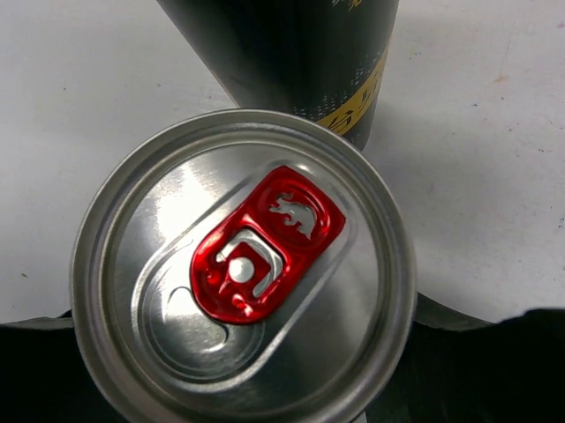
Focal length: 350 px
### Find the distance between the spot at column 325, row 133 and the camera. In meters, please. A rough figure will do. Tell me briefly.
Close to 0.07 m.

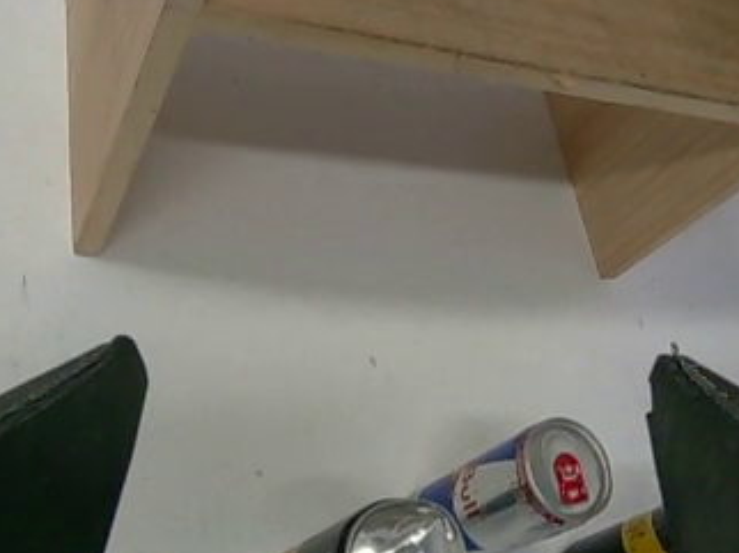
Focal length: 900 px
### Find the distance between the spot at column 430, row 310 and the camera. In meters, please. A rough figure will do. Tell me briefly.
Close to 0.60 m.

